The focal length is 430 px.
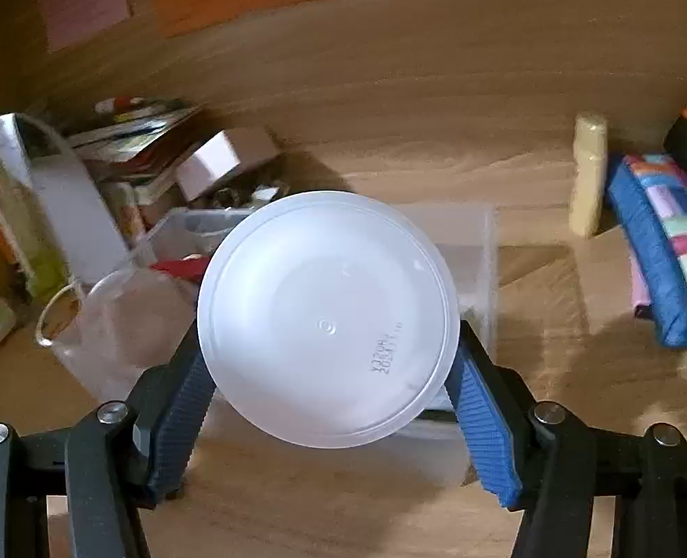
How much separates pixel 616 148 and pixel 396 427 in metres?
0.345

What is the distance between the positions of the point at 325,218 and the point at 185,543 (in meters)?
0.212

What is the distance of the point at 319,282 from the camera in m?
0.096

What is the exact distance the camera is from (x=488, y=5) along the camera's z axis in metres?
0.267

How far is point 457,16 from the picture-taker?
0.918ft

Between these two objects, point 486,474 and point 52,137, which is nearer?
point 486,474

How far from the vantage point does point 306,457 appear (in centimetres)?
23.4

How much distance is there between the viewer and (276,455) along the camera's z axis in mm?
239

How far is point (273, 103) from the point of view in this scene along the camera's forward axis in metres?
0.371

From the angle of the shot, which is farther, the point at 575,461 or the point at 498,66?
the point at 498,66

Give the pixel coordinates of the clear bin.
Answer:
(472, 247)

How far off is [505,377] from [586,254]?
276mm

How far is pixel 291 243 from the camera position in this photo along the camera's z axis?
0.096 metres

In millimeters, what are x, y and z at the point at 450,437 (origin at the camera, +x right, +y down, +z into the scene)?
(42, 63, 156)

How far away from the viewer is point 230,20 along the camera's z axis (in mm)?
323

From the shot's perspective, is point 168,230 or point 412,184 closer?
point 168,230

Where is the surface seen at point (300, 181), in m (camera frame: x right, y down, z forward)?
(-0.043, -0.097, 0.419)

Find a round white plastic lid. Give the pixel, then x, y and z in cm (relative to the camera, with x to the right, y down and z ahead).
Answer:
[327, 316], at (-0.3, 0.9, 9.6)

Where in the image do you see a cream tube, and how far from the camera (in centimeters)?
(586, 171), 28.5 centimeters

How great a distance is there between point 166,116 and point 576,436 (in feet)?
1.251
